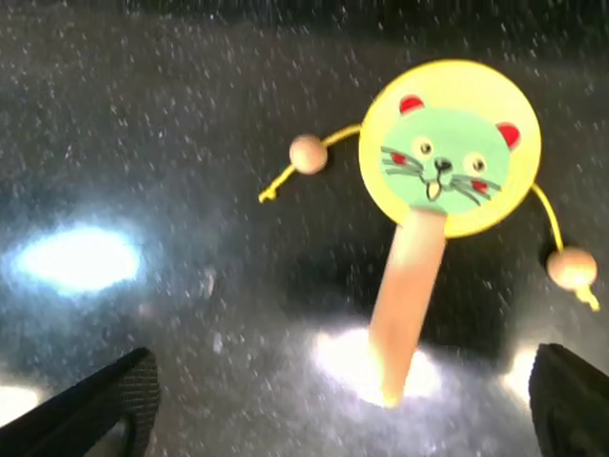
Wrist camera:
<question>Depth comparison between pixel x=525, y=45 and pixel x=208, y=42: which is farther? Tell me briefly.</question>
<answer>I think pixel x=208, y=42.</answer>
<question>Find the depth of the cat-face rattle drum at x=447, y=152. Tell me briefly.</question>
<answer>11.2cm from the camera.</answer>
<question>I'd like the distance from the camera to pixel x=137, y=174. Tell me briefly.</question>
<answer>Estimated at 15.4cm.</answer>
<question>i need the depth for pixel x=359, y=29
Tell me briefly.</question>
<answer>Close to 12.8cm.</answer>
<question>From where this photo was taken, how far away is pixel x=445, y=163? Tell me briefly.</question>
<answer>I'd estimate 11.3cm.</answer>
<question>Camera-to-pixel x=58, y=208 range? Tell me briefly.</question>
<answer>It's 16.5cm away.</answer>
